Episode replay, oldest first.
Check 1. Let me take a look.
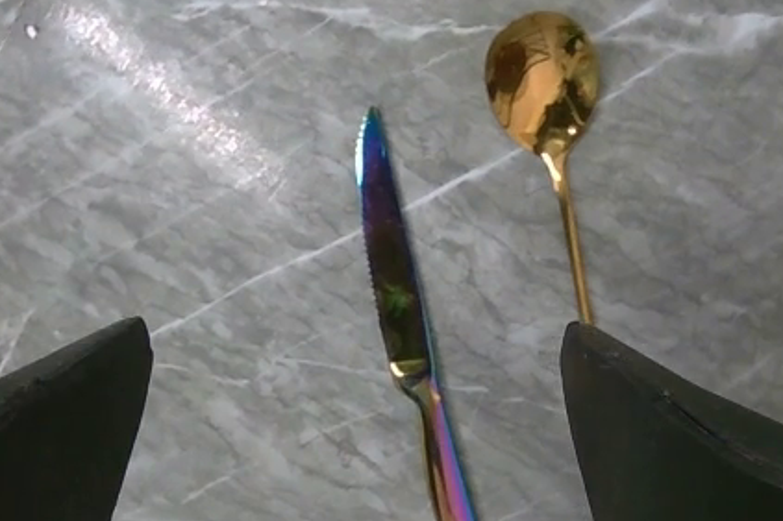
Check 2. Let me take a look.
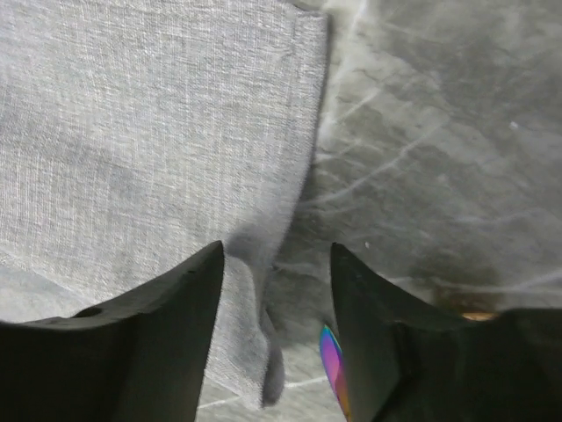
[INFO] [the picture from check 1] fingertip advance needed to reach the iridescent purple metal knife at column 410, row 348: 0.084 m
